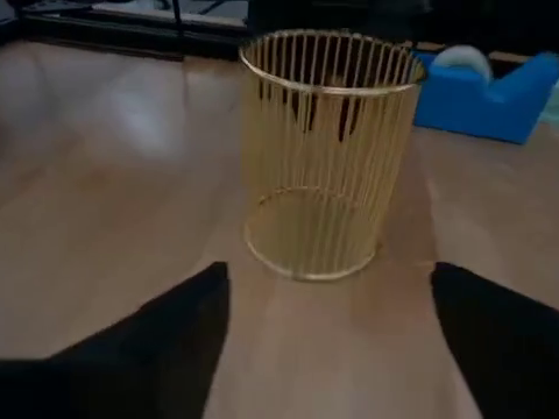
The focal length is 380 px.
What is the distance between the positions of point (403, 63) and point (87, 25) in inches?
17.02

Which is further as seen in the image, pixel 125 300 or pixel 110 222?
pixel 110 222

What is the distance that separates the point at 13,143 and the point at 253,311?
0.238 m

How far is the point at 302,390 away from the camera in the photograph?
155 mm

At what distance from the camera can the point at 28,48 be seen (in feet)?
1.473

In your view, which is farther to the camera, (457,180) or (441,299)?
(457,180)

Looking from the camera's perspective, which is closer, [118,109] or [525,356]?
[525,356]

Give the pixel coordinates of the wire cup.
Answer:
(323, 153)

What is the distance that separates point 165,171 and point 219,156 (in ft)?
0.137

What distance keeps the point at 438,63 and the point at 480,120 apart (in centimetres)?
6.2

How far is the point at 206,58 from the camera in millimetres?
449

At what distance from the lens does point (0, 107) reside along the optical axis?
0.334m

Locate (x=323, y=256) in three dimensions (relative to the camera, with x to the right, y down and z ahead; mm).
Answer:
(23, 25, 196)

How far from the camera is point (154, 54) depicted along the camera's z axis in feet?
1.486

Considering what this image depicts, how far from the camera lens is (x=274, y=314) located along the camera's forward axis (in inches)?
7.21

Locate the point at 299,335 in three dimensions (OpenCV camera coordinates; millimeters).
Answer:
(10, 59, 175)

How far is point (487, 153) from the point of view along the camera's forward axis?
1.022 ft

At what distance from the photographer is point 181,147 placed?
0.980 ft
